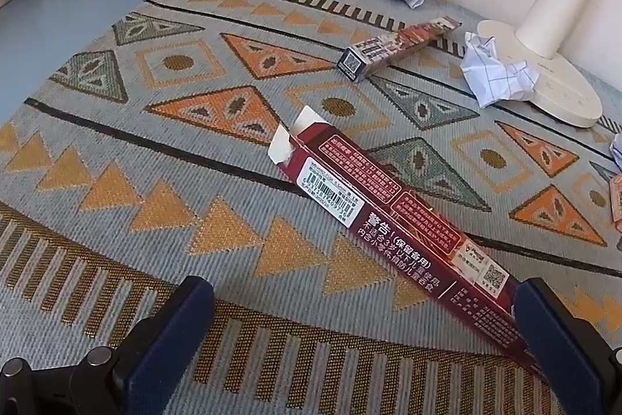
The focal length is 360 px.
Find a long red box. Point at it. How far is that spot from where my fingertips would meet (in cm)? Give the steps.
Where the fingertips would meet: pixel (360, 269), depth ≈ 13.1 cm
Long red box: pixel (413, 236), depth ≈ 13.4 cm
Ahead = object depth − fingertip depth = 13.4 − 13.1 = 0.3 cm
Right of the fingertips ≈ 2.0 cm
Down from the fingertips ≈ -1.2 cm
Total distance = √(ahead² + right² + down²) = √(0.3² + 2.0² + (-1.2)²) = 2.4 cm
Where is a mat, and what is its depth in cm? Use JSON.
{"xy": [131, 195], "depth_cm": 12.6}
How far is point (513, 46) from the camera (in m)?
0.319
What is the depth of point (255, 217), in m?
0.140
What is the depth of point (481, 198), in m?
0.188
